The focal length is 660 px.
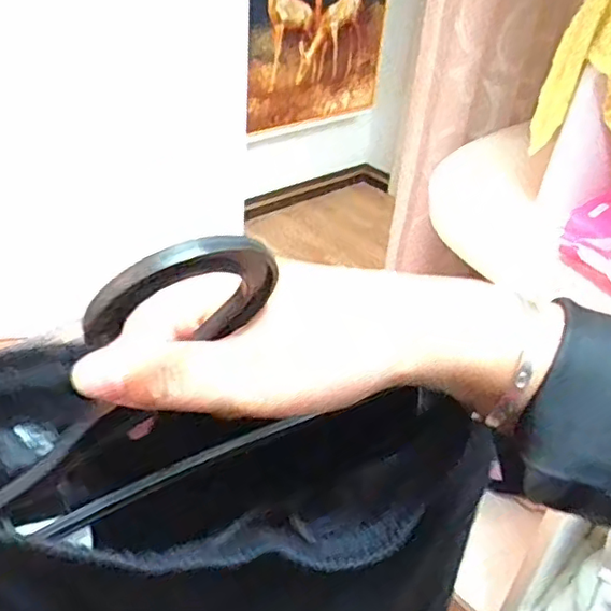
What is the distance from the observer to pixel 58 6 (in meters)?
1.67

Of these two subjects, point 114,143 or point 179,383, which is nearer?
point 179,383

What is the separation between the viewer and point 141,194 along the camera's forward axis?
1991 millimetres

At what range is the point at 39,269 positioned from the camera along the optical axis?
1.99m

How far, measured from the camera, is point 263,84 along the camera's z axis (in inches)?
96.94

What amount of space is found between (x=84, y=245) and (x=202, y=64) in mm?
636

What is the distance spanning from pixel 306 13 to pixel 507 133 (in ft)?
6.18

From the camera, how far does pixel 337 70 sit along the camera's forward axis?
265.5cm

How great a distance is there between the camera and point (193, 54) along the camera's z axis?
183.2 centimetres

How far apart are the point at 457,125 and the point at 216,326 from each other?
2.380 feet

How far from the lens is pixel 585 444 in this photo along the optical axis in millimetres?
239

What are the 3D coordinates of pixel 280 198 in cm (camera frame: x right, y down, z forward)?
(-9.2, -39.9, 249.2)

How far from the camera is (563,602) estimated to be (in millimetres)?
758

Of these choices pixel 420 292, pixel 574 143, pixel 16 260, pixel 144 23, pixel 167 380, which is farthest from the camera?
pixel 16 260

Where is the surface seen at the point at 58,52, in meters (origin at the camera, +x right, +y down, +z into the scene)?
(-0.620, -0.638, 1.732)

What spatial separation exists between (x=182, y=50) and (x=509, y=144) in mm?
1331

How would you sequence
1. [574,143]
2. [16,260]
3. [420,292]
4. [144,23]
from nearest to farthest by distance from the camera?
[420,292]
[574,143]
[144,23]
[16,260]

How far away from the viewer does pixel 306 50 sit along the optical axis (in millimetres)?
2459

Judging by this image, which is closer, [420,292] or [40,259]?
[420,292]

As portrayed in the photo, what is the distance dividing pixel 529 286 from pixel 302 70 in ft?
6.62

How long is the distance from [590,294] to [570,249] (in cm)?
4.6

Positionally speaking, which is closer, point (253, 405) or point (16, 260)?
point (253, 405)

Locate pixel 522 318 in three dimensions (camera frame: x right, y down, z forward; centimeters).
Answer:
(8.2, 0.5, 24.5)
